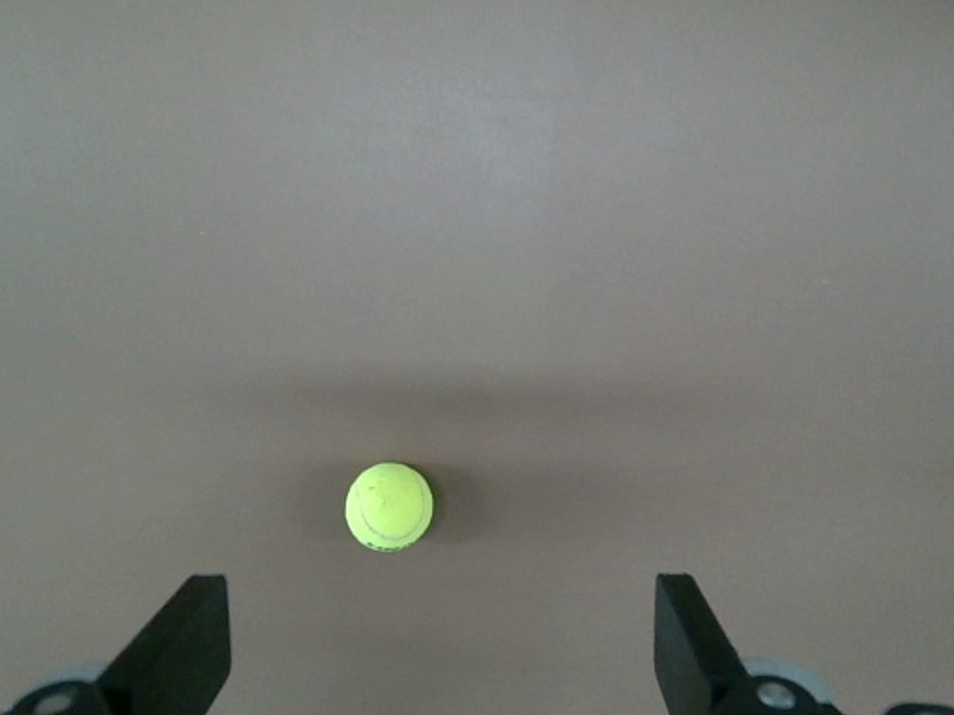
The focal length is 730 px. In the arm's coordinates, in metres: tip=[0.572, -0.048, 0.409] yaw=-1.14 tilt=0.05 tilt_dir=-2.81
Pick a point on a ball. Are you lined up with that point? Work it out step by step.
Ball: pixel (391, 502)
Where the gripper would land: (480, 323)
Gap right in the picture ≈ -0.066 m
Gap up in the picture ≈ -0.124 m
Picture right, in the arm's axes = (cos(yaw), sin(yaw)) = (cos(-1.14), sin(-1.14)) = (0.418, -0.909)
Picture up, in the arm's axes = (-sin(yaw), cos(yaw)) = (0.909, 0.418)
Move = gap right · picture right + gap up · picture up = -0.066 · (0.418, -0.909) + (-0.124) · (0.909, 0.418) = (-0.140, 0.008) m
Goal = tip + move = (0.572, -0.048) + (-0.140, 0.008) = (0.432, -0.040) m
Length of the move = √((-0.140)² + 0.008²) = 0.140 m
Lined up (within 0.02 m)? 0.140 ≥ 0.02, so no
